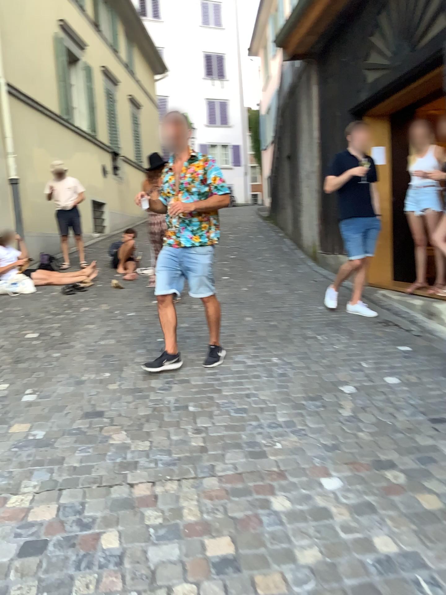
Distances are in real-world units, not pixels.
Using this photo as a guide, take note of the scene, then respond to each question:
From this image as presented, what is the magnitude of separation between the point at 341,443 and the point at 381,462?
23 cm

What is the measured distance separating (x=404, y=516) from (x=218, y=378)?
167 cm

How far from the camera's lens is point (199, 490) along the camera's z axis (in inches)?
86.0

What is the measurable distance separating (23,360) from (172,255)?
4.83 ft

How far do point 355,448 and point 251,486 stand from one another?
0.61 m

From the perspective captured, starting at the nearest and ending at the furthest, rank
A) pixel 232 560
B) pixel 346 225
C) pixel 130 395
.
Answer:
pixel 232 560, pixel 130 395, pixel 346 225

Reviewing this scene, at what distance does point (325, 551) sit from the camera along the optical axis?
1811mm

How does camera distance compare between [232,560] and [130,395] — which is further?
[130,395]

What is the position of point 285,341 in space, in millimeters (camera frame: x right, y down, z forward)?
(539, 429, 4180)

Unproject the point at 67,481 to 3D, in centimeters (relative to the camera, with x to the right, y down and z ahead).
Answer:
(-71, 87, 226)

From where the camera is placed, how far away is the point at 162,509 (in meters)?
2.06

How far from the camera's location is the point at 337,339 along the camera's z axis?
4.20 metres

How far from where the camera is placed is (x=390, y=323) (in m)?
4.64

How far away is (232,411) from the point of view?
116 inches

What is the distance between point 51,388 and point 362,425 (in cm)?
201

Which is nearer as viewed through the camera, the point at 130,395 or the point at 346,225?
the point at 130,395

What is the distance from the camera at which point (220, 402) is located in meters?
3.08

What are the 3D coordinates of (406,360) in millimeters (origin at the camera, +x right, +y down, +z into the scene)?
(1386, 520, 3711)

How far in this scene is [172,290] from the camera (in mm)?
3521

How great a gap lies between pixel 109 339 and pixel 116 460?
6.48 ft

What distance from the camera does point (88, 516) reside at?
79.9 inches

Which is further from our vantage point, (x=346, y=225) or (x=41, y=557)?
(x=346, y=225)

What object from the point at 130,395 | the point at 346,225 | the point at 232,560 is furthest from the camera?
the point at 346,225
